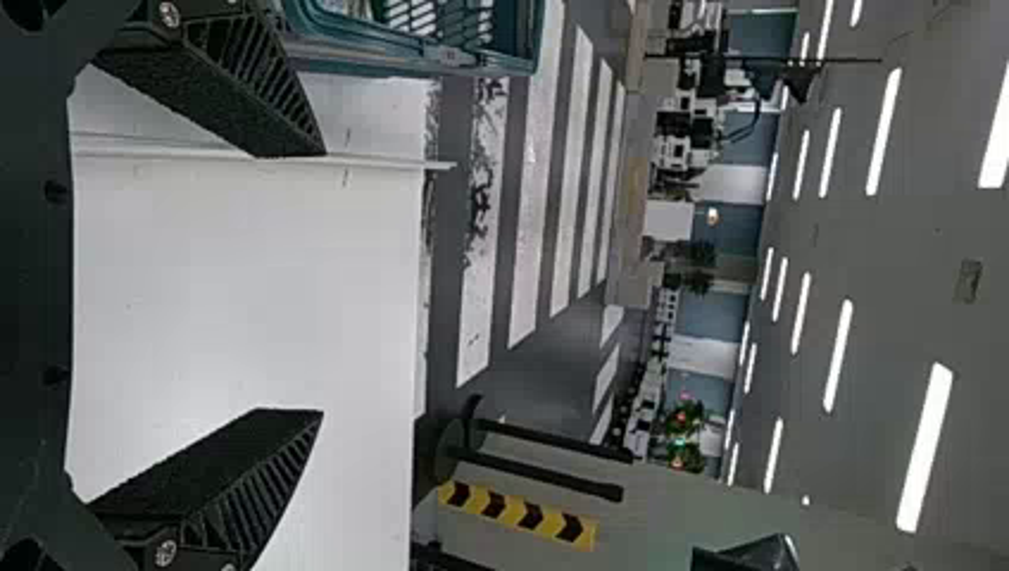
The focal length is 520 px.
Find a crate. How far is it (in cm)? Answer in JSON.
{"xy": [450, 32], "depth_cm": 45.0}
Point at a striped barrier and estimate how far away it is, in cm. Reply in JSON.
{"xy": [565, 529], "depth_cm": 236.9}
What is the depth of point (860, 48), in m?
6.454
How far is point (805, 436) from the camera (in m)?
6.410
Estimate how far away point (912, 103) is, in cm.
461.0
